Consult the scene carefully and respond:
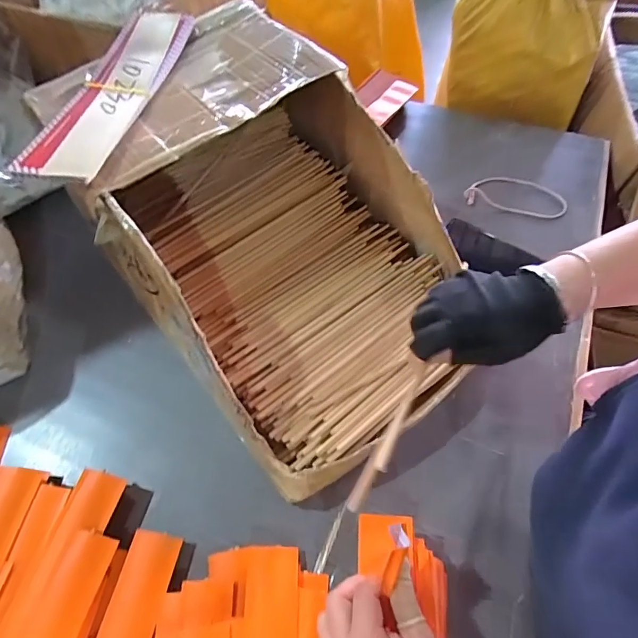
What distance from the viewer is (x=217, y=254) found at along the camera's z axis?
0.471 metres

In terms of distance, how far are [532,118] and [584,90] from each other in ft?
0.291

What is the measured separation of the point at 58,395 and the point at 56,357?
0.053 meters

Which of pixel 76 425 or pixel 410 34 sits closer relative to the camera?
pixel 76 425

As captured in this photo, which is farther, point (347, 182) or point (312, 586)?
point (347, 182)

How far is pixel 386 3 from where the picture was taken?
983 millimetres

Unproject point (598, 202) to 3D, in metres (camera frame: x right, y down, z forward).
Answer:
(0.432, -0.180, 0.646)

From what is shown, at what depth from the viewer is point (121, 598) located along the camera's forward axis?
36.9 centimetres

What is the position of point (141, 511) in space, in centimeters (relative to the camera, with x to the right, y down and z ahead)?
(-17.8, 19.3, 42.0)

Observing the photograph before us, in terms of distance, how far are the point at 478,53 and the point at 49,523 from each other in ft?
2.999

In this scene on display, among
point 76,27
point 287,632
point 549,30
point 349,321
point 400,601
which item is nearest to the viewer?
point 400,601

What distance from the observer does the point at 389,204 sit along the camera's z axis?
0.539 meters

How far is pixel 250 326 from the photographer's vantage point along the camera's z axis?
0.464 meters

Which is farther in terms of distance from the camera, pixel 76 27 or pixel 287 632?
pixel 76 27

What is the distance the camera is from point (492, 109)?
2.651 feet

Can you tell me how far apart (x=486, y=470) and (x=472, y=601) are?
0.118m

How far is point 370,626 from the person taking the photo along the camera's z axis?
29.3cm

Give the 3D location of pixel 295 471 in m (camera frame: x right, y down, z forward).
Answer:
(-0.022, 0.143, 0.392)

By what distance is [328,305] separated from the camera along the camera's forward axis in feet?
1.596

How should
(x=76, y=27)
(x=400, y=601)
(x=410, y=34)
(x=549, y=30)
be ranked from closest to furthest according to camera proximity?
(x=400, y=601)
(x=76, y=27)
(x=549, y=30)
(x=410, y=34)

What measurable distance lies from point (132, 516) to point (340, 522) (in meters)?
0.206

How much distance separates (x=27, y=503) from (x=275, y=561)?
24.1cm

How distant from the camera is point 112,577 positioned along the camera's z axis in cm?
37.7
